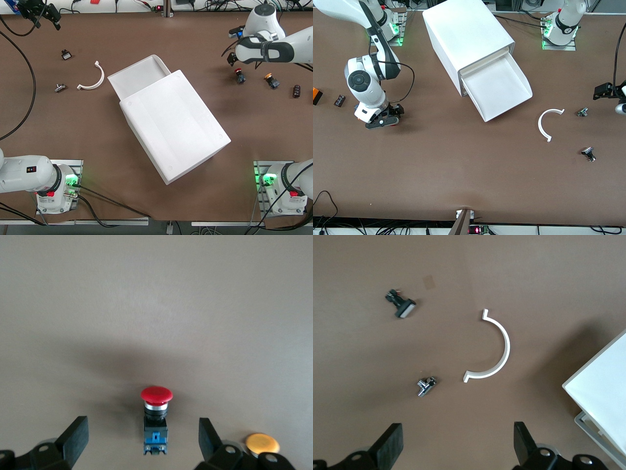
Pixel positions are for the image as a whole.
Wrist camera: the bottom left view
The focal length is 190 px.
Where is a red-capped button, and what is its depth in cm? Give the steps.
Pixel: (156, 420)
Endpoints: (156, 386), (156, 454)
Apparent span = 454 − 386 = 68 px
Actual span ≈ 8.2 cm
Depth = focal length × actual span ÷ apparent span = 190 × 8.2 ÷ 68 = 22.9 cm
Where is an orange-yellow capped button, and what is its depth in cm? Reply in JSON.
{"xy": [262, 442], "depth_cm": 25.7}
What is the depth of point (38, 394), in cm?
23.9
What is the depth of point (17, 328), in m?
0.227
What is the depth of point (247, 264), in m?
0.241
